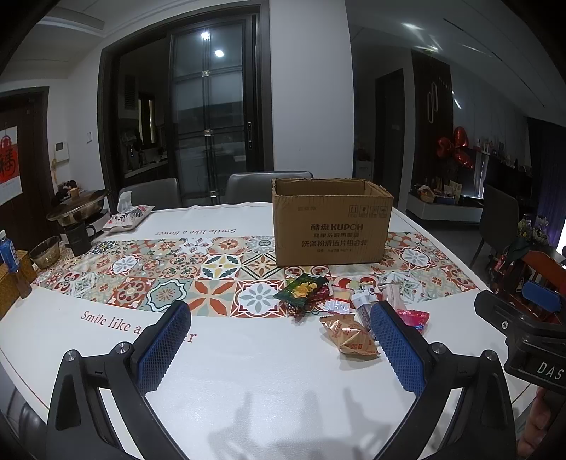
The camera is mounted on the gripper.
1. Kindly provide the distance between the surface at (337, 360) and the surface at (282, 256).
The distance is about 0.23 m.
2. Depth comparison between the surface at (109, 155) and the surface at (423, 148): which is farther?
My answer is the surface at (423, 148).
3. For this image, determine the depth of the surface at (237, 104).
Depth: 1.38 m.
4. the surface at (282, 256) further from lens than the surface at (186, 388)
yes
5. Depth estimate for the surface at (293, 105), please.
Roughly 1.31 m.
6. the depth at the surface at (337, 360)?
It's about 0.25 m away.
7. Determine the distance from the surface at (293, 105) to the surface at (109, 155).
approx 1.66 m
